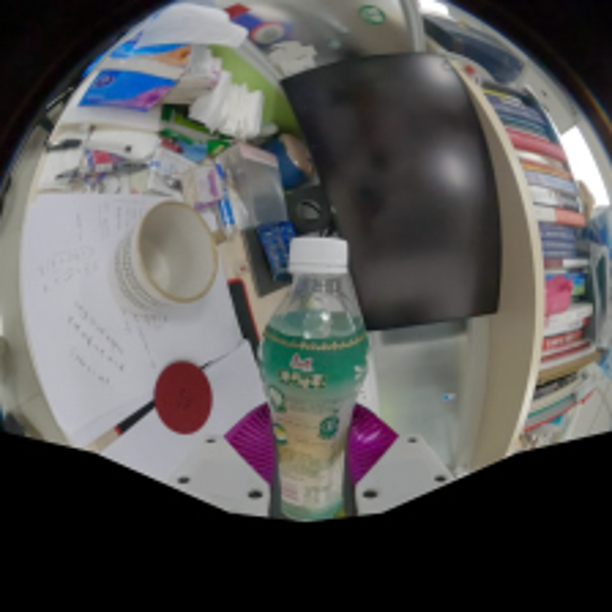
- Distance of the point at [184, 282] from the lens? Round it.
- Approx. 9 inches.
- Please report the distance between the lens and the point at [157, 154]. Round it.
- Approx. 8 inches.
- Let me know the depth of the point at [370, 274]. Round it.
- Approx. 18 inches.
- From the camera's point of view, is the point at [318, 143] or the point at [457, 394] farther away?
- The point at [457, 394].
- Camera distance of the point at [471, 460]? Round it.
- Approx. 21 inches.
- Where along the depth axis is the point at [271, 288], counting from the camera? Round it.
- Approx. 18 inches.
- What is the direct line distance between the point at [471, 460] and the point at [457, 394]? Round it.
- Approx. 13 inches.
